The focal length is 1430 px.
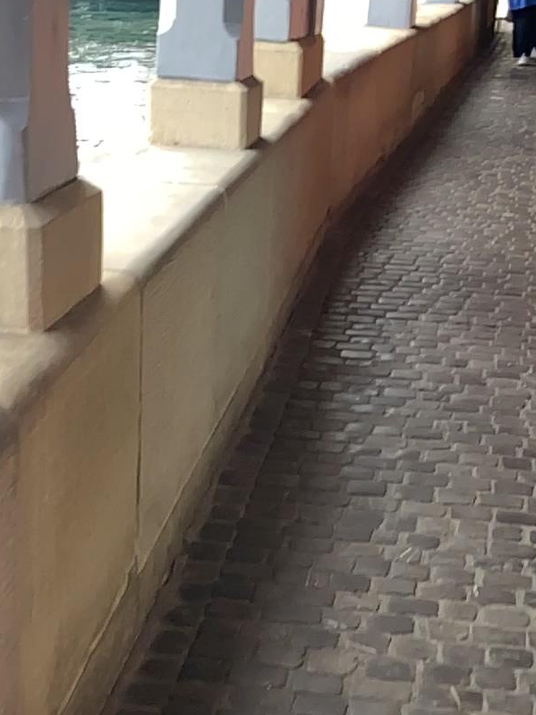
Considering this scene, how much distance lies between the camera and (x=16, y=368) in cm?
195

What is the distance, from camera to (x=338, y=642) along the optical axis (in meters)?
2.76

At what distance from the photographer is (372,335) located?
15.6 feet

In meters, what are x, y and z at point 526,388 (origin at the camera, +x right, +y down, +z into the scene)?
(0.77, 0.09, 4.24)

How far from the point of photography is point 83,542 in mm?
2396

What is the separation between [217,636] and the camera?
277cm

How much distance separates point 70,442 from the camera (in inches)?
89.0

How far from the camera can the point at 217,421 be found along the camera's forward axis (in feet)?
12.4

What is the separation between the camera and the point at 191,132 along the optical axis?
3883 millimetres

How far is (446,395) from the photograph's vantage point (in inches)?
165
